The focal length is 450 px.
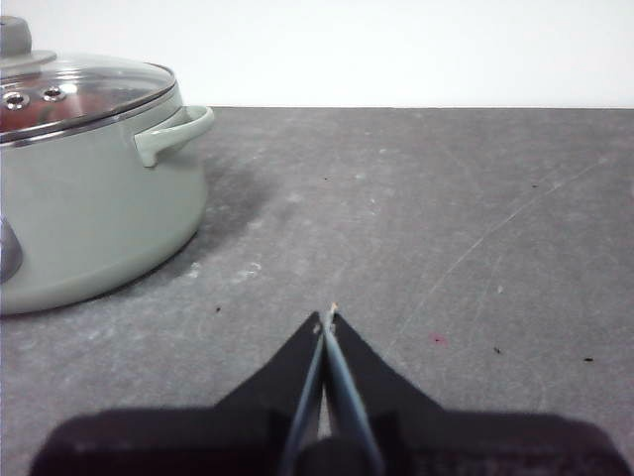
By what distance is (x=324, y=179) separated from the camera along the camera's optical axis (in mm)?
519

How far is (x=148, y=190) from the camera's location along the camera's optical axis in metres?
0.330

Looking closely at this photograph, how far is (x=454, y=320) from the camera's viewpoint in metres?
0.308

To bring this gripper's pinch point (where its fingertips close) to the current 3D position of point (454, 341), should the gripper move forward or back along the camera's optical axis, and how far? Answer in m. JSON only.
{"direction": "forward", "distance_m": 0.158}

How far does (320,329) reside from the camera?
0.377 ft

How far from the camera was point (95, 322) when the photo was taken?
328 millimetres

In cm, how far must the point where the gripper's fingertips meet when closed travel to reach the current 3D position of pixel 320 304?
19.8

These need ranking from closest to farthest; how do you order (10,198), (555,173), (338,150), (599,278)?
(10,198), (599,278), (555,173), (338,150)

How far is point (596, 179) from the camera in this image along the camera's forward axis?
47.3 cm

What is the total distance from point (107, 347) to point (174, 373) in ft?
0.194

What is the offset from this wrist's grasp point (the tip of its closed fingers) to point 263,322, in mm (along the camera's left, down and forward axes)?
(44, 36, 184)

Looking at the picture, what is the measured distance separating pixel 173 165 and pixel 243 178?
0.632 ft

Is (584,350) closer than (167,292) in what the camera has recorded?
Yes

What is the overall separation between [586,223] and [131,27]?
2.487 feet

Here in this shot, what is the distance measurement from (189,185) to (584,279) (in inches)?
12.40

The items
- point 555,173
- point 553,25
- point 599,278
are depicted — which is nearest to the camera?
point 599,278

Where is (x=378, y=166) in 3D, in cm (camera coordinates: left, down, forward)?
(-6.6, -8.6, 54.3)

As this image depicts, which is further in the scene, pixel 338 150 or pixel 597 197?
pixel 338 150

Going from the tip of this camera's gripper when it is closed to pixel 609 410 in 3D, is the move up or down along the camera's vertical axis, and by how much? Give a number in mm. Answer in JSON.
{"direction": "down", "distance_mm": 68}

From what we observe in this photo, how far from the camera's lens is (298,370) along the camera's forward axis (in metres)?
0.093

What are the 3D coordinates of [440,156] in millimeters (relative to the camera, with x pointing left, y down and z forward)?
(-143, -100, 555)

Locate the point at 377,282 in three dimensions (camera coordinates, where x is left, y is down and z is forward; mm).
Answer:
(-41, 36, 349)

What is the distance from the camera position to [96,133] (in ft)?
0.956

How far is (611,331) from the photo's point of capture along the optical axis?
0.952 feet

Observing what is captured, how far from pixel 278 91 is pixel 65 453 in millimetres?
783

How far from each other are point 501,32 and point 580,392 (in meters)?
0.571
